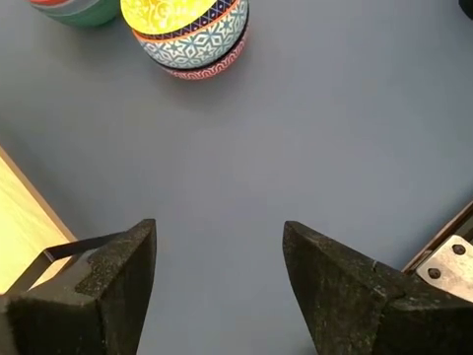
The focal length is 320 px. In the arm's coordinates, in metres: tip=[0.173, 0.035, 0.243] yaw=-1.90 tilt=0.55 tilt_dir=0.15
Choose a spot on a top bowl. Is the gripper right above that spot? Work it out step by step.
Top bowl: at (154, 16)
Spot straight below the gripper: (264, 223)
Offset right in the image ≈ -0.087 m
Offset up in the image ≈ 0.187 m
Image right, in the arm's axes = (cos(yaw), sin(yaw)) = (cos(-1.90), sin(-1.90)) = (-0.323, -0.946)
Image up, in the arm's axes = (-sin(yaw), cos(yaw)) = (0.946, -0.323)
Move = offset right * image right + offset up * image up = -0.087 * (-0.323, -0.946) + 0.187 * (0.946, -0.323) = (0.205, 0.022) m
New position = tip + move = (0.173, 0.035) + (0.205, 0.022) = (0.378, 0.057) m
Distance to move = sqrt(0.205^2 + 0.022^2) = 0.206 m
Lined up (within 0.02 m)? 0.206 >= 0.02, so no
